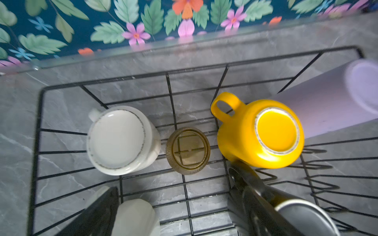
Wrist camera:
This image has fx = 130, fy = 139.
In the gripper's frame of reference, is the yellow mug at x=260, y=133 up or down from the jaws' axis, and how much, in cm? up by 0.8 cm
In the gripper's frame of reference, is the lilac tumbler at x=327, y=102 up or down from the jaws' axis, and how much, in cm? up by 3.8 cm
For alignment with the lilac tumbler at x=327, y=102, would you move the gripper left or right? right
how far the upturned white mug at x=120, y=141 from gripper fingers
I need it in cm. 10.3 cm
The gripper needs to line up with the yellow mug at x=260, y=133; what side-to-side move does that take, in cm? right by 9.1 cm
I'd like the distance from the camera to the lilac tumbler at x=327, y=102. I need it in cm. 14.7 cm
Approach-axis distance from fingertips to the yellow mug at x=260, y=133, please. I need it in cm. 6.4 cm
